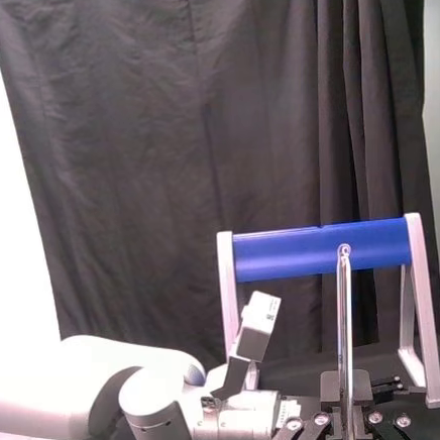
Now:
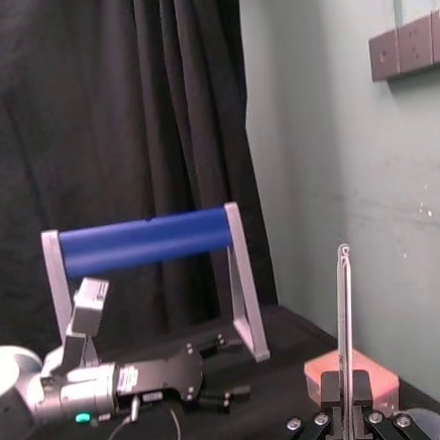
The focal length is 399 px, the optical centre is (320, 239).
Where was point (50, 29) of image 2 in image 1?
[244, 46]
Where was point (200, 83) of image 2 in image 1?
[379, 83]
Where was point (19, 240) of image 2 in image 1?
[201, 240]
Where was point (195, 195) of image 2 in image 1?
[362, 206]
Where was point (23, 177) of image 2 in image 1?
[210, 182]
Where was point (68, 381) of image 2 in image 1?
[227, 406]
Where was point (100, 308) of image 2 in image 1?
[269, 332]
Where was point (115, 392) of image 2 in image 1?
[274, 428]
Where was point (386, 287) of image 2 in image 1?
out of view
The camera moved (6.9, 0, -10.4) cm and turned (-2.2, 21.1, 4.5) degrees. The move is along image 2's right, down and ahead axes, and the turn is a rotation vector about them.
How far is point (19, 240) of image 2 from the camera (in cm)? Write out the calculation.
Same point in image 1: (201, 240)
Lens distortion: small
Without the rotation = (201, 240) rotated by (2.2, -21.1, -4.5) degrees = (12, 241)
Disparity in x = 12 - 19 = -7 px, too small to triangulate
Depth by eye ≈ 118.0 cm
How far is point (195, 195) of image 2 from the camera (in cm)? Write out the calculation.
Same point in image 1: (362, 206)
Lens distortion: small
Without the rotation = (362, 206) rotated by (2.2, -21.1, -4.5) degrees = (209, 192)
Disparity in x = 209 - 195 = 14 px
Pixels from centre = 209 - 320 = -111 px
Depth = (focal length × move right - pixels from centre × move ahead) / disparity = (399 × 6.9 - (-111) × (-10.4)) / 14 = (2753.1 - 1154.4) / 14 = 1598.7 / 14 = 114.2 cm
